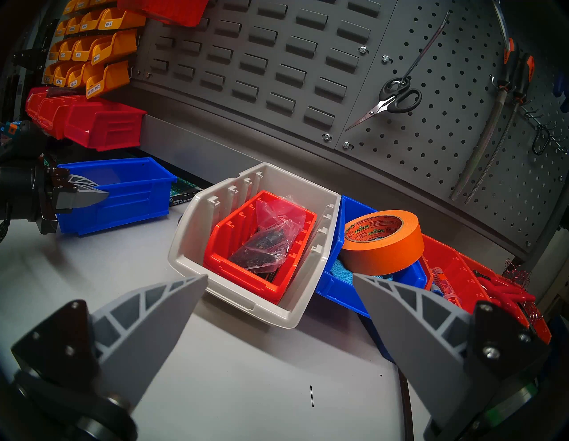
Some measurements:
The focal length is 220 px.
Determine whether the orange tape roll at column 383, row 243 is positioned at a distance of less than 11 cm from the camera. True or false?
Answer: False
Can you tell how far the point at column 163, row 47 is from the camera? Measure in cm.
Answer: 39.1 cm
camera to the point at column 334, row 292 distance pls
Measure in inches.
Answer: 9.0 in
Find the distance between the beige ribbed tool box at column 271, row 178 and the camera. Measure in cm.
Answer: 38.6 cm
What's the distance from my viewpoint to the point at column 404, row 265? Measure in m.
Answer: 0.236 m
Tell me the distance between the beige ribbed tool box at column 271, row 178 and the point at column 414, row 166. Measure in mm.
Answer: 248 mm
